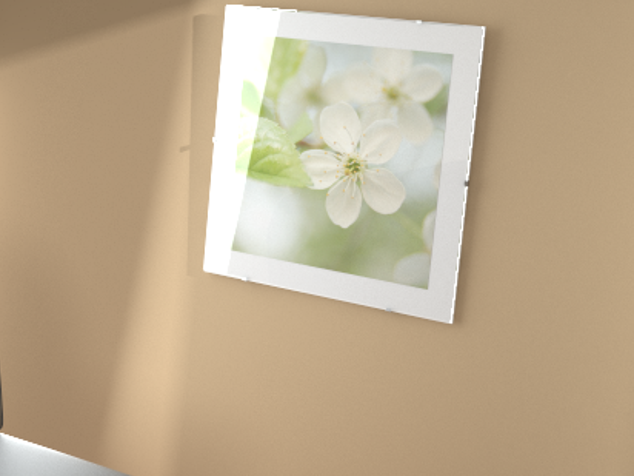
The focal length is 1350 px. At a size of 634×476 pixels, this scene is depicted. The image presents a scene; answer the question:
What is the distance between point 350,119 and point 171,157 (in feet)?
2.11

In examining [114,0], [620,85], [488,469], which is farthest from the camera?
[114,0]

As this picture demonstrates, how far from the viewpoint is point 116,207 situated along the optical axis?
4318 millimetres

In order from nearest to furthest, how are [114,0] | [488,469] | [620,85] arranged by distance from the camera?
[620,85]
[488,469]
[114,0]

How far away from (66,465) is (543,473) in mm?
1345

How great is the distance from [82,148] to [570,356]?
1.69 meters

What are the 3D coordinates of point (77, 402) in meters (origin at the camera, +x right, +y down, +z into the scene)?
(-0.79, 0.55, 4.46)

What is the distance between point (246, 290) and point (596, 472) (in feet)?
3.71

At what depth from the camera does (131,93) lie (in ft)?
13.9

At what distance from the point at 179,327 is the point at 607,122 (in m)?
1.47

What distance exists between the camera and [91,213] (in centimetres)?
437

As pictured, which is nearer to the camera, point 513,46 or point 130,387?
point 513,46

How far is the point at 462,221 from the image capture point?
3749 millimetres

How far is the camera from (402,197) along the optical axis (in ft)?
12.5

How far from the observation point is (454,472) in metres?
3.86

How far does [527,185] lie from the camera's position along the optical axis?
12.1 feet

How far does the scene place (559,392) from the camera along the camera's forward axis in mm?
3695

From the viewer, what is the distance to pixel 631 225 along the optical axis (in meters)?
3.57

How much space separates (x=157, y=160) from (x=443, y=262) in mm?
1003

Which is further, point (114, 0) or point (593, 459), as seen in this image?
point (114, 0)

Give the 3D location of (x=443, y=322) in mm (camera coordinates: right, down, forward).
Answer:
(348, 233, 3831)

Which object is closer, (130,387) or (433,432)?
(433,432)

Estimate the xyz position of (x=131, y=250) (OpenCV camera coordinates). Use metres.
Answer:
(-0.59, 0.04, 4.31)
